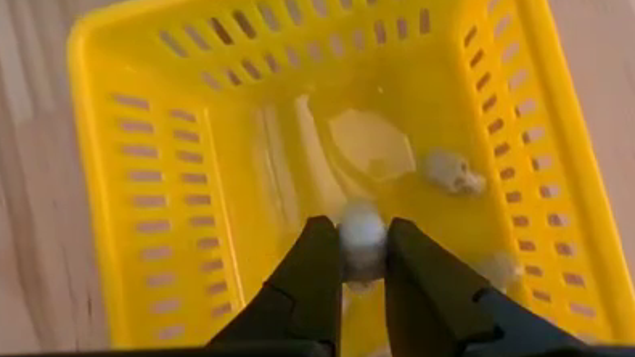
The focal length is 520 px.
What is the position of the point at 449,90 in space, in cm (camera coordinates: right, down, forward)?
(4.2, -2.8, 16.6)

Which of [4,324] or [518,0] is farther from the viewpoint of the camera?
[4,324]

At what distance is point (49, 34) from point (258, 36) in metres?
0.101

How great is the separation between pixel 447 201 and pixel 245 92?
0.246 feet

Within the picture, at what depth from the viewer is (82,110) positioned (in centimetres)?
12.6

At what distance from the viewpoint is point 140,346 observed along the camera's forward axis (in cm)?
12.5

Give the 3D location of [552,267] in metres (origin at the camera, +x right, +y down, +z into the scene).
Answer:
(0.059, 0.022, 0.131)

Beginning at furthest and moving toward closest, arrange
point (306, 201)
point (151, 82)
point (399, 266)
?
point (306, 201)
point (151, 82)
point (399, 266)

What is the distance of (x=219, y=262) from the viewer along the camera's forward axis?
167 mm

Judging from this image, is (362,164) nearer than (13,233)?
Yes

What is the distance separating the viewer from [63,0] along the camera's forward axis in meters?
0.197

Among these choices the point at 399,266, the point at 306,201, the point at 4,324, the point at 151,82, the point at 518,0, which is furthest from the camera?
the point at 4,324

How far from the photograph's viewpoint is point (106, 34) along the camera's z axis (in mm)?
131

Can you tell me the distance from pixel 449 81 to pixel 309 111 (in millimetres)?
47

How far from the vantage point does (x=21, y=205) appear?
19.5cm

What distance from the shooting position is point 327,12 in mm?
142

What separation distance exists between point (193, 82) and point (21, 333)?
114mm

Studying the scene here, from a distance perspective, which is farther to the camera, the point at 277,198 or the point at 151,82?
the point at 277,198

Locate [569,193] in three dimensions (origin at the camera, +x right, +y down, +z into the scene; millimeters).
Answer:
(53, 3, 110)

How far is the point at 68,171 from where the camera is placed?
0.630 feet

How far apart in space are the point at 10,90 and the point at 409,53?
0.152m

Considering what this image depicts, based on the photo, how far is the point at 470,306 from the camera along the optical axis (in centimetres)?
6.9

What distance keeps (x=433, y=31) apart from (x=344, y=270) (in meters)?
0.095
